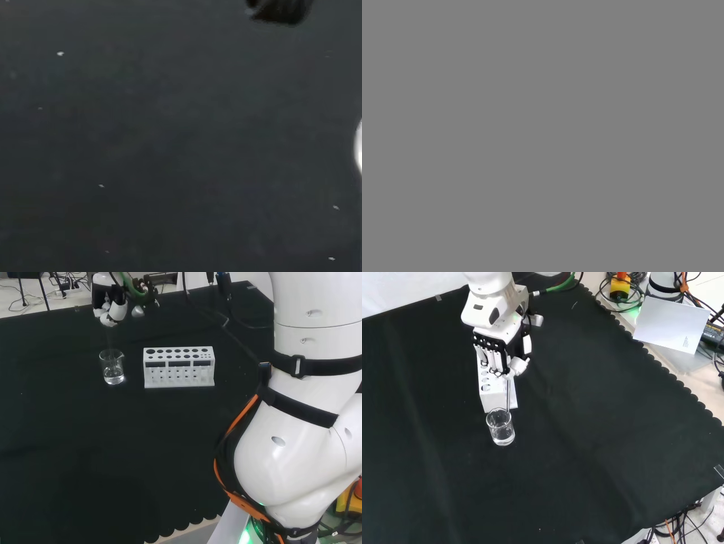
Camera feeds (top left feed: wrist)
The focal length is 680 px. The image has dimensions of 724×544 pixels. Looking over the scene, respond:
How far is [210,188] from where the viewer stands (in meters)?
0.381

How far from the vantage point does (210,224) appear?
0.367m

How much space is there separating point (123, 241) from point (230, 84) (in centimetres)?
12.0

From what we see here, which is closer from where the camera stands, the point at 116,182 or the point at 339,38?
the point at 116,182

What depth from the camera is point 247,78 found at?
42.7 cm

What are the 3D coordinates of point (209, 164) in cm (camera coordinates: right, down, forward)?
(1.6, 1.7, 39.1)

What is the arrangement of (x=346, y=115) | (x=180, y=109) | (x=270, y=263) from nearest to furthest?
(x=270, y=263), (x=346, y=115), (x=180, y=109)

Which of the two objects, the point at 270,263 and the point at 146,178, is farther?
the point at 146,178

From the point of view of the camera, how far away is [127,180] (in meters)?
0.397

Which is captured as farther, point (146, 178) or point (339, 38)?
point (339, 38)

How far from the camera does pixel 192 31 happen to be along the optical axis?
46.5 cm

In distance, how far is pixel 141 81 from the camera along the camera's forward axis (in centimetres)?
44.5

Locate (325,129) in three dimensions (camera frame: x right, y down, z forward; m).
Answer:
(0.083, -0.004, 0.389)

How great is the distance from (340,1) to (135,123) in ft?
0.532

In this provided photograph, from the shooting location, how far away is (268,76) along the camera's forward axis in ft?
1.391

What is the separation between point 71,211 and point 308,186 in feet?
0.437

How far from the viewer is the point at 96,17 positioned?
495 millimetres

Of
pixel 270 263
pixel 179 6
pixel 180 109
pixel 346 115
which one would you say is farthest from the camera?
pixel 179 6

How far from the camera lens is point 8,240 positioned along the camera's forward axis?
39.0cm

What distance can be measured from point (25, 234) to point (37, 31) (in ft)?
0.555

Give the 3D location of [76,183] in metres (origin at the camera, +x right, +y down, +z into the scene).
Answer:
(-0.060, 0.027, 0.404)

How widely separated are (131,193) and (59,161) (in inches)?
2.12

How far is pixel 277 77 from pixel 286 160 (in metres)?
0.065
